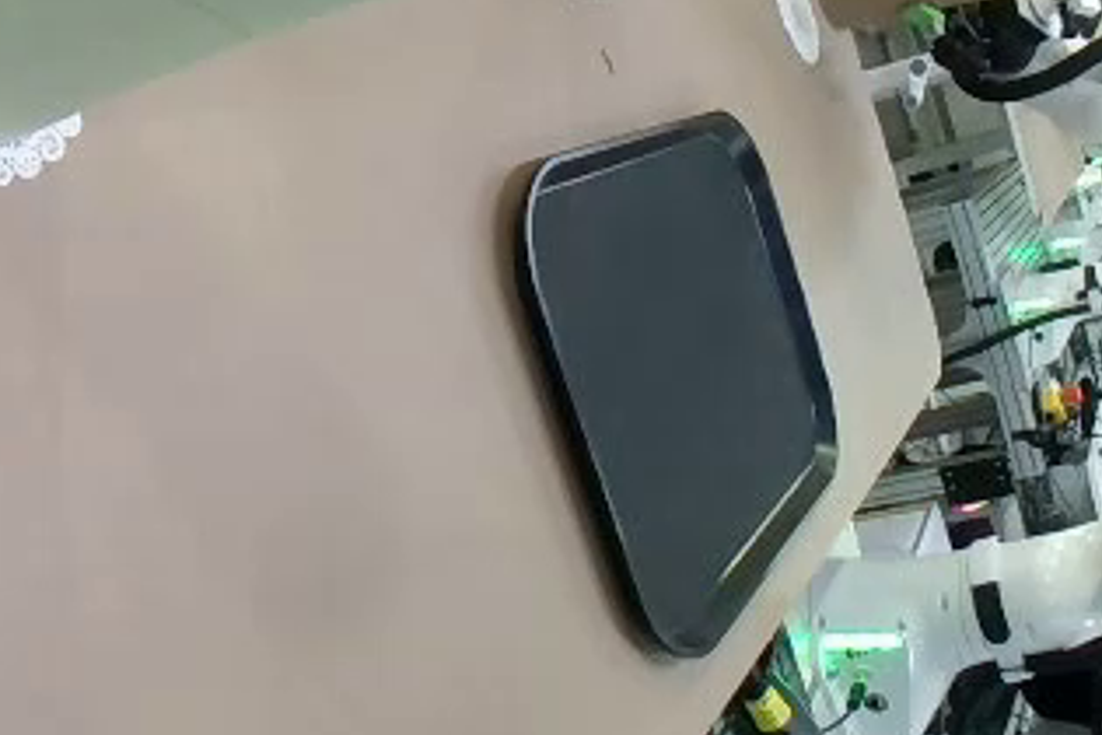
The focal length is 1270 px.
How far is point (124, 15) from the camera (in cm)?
26.6
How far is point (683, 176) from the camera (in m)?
0.761
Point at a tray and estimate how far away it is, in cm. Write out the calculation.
Location: (683, 372)
Edge pixels: (615, 145), (753, 597)
Size in the image = sqrt((753 - 615)^2 + (597 - 145)^2) = 473 px
Real size ≈ 26.4 cm
Distance from the camera = focal length * real size / size in the image = 1270 * 26.4 / 473 = 70.9 cm
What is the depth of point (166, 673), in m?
0.351
